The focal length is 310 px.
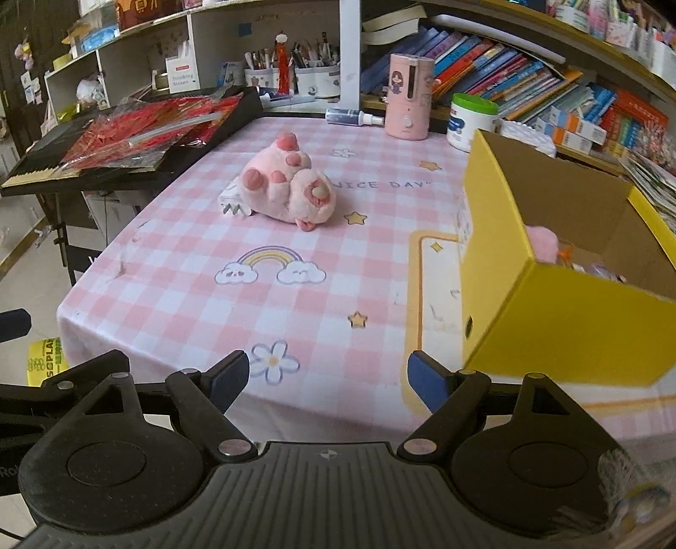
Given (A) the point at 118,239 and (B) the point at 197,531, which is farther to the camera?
(A) the point at 118,239

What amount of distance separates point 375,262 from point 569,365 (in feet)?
0.68

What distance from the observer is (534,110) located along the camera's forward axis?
0.54 metres

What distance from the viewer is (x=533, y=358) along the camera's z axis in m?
0.19

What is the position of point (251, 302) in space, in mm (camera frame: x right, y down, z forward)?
(-67, 19, 278)

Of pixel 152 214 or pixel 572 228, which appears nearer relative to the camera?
pixel 572 228

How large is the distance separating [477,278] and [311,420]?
0.17 m

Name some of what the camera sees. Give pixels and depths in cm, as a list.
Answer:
- plush toy [290, 188]: 31.4 cm
- yellow box [562, 321]: 16.0 cm

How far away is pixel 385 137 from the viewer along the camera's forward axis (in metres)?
0.55

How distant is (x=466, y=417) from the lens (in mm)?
66

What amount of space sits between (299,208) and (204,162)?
0.923 ft

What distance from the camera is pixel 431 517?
1.48 inches

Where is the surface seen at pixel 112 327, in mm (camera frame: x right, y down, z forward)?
(-208, 45, 255)

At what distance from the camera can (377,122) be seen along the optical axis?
58.1 centimetres

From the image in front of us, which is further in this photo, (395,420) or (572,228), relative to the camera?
(572,228)

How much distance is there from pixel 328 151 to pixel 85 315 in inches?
17.02

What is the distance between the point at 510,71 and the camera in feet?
1.65

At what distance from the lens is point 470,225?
28.2cm
